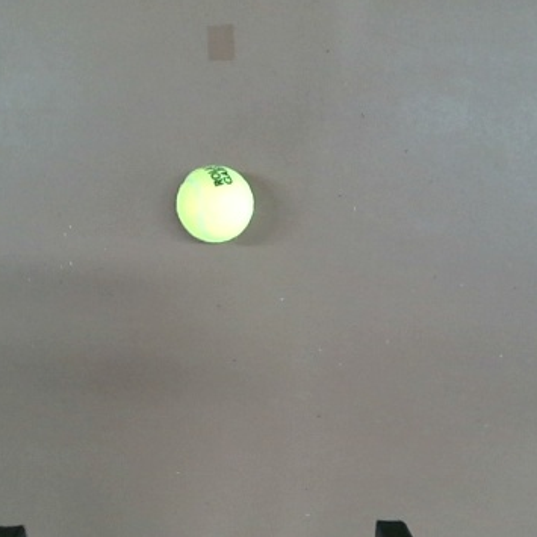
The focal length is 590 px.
Q: With the gripper opened to 82 millimetres, will the yellow-green tennis ball @ (215, 198) fit between the fingers? Answer yes or no.
A: Yes
Q: What is the depth value of the yellow-green tennis ball @ (215, 198)?
A: The yellow-green tennis ball @ (215, 198) is at a depth of 496 millimetres.
